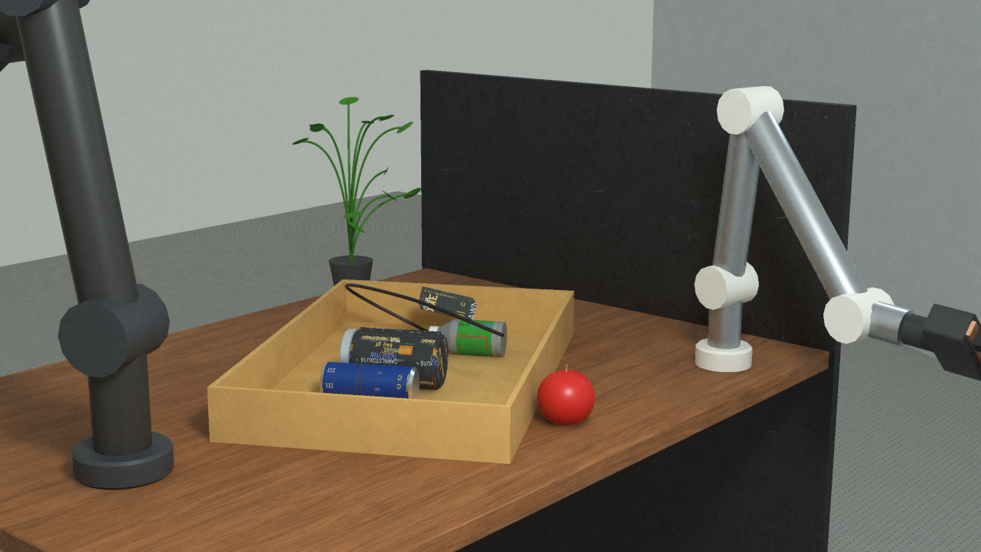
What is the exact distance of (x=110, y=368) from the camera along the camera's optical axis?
5.271 ft

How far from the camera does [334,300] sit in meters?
2.286

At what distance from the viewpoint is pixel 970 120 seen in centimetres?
473.5

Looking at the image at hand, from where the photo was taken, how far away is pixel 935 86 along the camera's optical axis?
192.74 inches

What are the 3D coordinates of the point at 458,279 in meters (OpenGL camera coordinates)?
(-0.062, -0.006, -2.671)

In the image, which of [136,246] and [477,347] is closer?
[477,347]

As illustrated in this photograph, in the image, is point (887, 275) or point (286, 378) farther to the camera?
point (887, 275)

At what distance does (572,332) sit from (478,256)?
42.6 centimetres

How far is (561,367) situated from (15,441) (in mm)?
803

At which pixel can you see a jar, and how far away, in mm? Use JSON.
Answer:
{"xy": [399, 351], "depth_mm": 1965}

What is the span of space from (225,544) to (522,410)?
18.38 inches

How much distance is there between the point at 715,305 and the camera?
81.52 inches

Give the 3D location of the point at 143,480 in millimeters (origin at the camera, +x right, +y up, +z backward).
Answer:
(-417, -245, -1645)

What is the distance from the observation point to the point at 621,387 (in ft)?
6.643

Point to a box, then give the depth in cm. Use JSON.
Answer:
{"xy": [448, 302], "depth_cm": 216.6}

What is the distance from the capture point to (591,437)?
1818 millimetres

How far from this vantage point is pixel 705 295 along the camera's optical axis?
2085mm

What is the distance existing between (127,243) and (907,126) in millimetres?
3991
